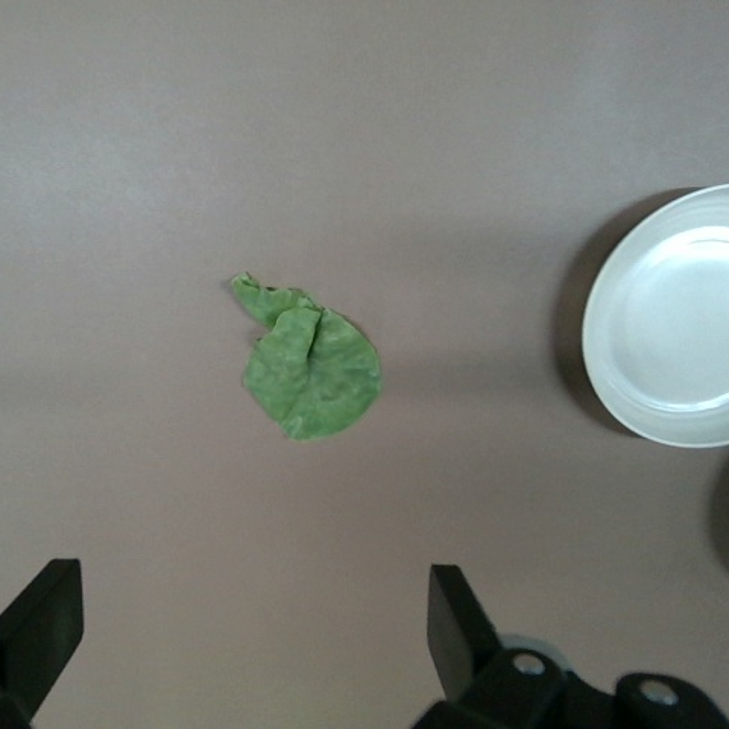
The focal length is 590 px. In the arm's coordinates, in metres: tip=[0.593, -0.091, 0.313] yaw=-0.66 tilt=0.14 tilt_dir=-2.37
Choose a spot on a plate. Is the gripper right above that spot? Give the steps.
Plate: pixel (678, 325)
Spot straight below the gripper: (286, 365)
Offset right in the picture ≈ 0.300 m
Offset up in the picture ≈ 0.024 m
Picture right, in the arm's axes = (cos(yaw), sin(yaw)) = (cos(-0.66), sin(-0.66)) = (0.790, -0.613)
Picture up, in the arm's axes = (-sin(yaw), cos(yaw)) = (0.613, 0.790)
Move = offset right × picture right + offset up × picture up = 0.300 × (0.790, -0.613) + 0.024 × (0.613, 0.790) = (0.252, -0.165) m
Goal = tip + move = (0.593, -0.091) + (0.252, -0.165) = (0.845, -0.256) m
Distance to move = √(0.252² + (-0.165)²) = 0.301 m
Lined up (within 0.02 m)? 0.301 ≥ 0.02, so no
